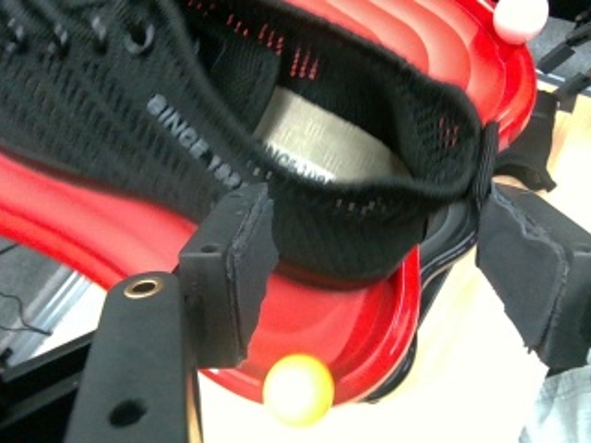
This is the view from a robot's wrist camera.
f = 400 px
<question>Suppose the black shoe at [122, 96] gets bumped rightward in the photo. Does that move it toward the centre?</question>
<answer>yes</answer>
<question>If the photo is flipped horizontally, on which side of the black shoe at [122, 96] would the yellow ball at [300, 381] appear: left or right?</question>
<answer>left</answer>
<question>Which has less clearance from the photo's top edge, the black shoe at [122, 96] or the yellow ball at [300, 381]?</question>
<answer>the black shoe</answer>
